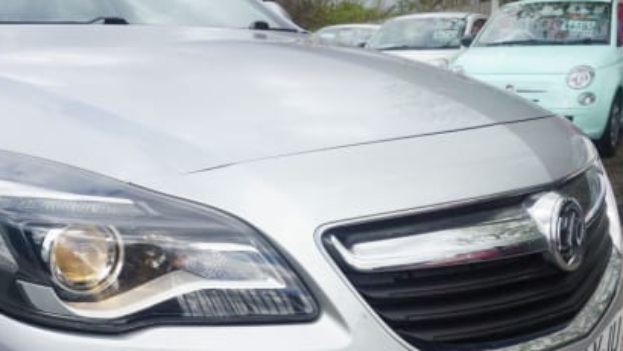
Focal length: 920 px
The headlight lens located at [85, 245] and the black mesh grille located at [482, 297]: distance? ~0.69 meters
distance the spot at [558, 287] and the spot at [464, 213] ~0.27 meters
Measure how far the spot at [113, 263] and the spot at [350, 332] are from each other. ~0.39 meters
Estimate the distance between the camera and the headlight lens located at [85, 245]. ~1.45 meters
So how far away from us is the black mesh grille located at [482, 297] in this picture? ~1.65 meters
